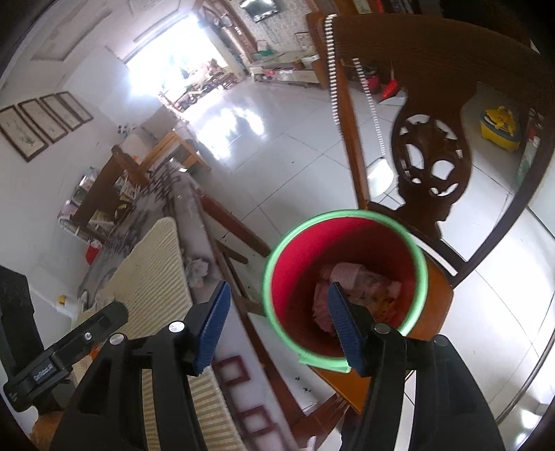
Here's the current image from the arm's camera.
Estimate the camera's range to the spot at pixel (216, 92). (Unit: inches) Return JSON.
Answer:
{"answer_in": 165.9}
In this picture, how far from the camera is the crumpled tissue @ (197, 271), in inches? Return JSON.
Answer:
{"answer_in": 13.1}
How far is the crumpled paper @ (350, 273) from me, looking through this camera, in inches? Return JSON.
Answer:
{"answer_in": 15.5}
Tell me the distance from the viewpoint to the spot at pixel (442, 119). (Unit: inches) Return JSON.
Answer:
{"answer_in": 8.3}
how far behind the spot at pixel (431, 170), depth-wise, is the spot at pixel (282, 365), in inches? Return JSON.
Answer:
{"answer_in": 23.2}
